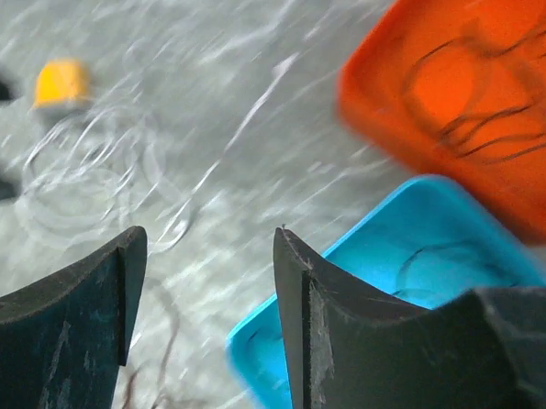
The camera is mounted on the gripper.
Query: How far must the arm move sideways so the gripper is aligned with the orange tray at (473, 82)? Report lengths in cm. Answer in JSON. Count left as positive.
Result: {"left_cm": -20}
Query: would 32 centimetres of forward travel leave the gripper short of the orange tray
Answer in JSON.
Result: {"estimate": false}
